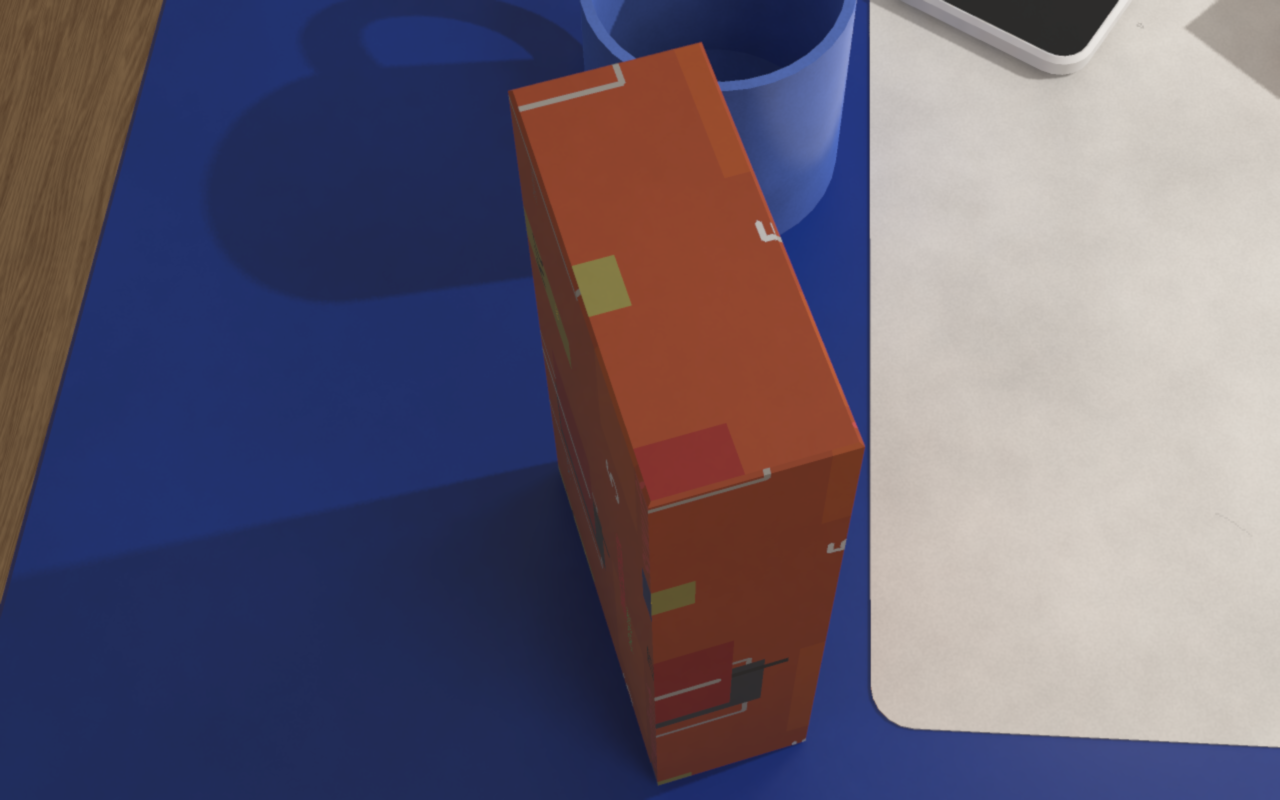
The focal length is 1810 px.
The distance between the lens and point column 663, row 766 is 17.6 inches.
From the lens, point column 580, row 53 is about 22.5 inches away.
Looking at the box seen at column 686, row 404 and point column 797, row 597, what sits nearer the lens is the box seen at column 686, row 404.
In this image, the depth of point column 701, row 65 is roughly 14.0 inches.
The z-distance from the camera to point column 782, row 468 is 12.4 inches.
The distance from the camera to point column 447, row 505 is 19.6 inches.
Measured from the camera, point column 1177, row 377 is 20.2 inches away.
